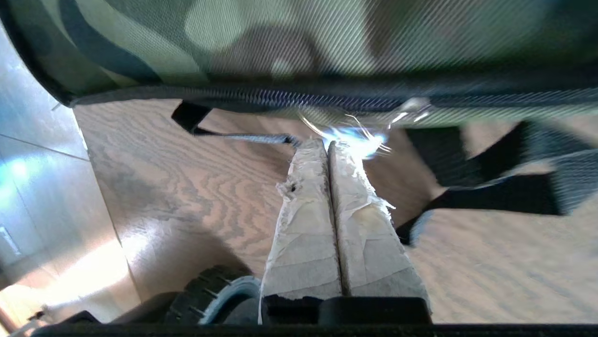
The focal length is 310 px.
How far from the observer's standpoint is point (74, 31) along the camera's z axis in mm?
153

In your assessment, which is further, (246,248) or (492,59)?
(246,248)

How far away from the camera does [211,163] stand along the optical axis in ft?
1.321

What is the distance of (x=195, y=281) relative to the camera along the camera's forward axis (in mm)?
388

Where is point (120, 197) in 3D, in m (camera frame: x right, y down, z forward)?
(-0.343, 0.056, 0.592)

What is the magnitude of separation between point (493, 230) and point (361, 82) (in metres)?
0.209

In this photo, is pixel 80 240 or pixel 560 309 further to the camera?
pixel 80 240

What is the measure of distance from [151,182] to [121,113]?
0.117 meters

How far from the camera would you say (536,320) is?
0.816 ft

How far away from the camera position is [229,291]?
383mm

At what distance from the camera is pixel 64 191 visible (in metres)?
0.753

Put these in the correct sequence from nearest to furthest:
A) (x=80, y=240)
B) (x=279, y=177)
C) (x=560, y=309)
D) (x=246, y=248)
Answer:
(x=560, y=309)
(x=279, y=177)
(x=246, y=248)
(x=80, y=240)

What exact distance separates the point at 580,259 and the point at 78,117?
0.717 meters

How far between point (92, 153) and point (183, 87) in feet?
1.850

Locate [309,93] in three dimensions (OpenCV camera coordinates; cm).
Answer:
(0.4, -2.6, 10.9)

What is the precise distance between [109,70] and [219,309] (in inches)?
12.09

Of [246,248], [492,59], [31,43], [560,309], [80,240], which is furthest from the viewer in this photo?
[80,240]

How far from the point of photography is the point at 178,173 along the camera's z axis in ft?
1.487

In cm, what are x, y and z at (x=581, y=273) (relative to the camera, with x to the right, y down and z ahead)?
(20.3, 7.5, 21.9)

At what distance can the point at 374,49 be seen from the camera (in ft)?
0.301

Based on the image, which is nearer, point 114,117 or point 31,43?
point 31,43

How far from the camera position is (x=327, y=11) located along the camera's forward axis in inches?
3.55

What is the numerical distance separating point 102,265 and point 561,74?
962mm
